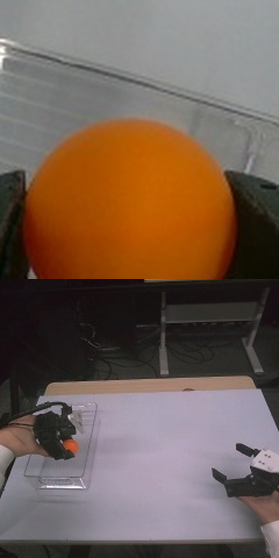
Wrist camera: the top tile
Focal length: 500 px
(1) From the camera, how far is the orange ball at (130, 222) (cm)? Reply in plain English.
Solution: The orange ball at (130, 222) lies at roughly 7.4 cm from the camera.
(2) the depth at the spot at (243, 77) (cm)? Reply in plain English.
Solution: The spot at (243, 77) appears at a camera distance of 23.5 cm.
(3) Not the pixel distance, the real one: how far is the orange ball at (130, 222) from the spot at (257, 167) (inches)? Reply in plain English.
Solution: The 3D distance between the orange ball at (130, 222) and the spot at (257, 167) comes to 6.8 in.
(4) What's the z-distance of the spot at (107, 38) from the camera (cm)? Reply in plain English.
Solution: From the lens, the spot at (107, 38) is about 23.7 cm away.
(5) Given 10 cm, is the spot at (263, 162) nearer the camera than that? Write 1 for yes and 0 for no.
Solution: 0
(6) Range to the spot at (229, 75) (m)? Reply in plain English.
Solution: The z-distance from the camera to the spot at (229, 75) is 0.235 m.
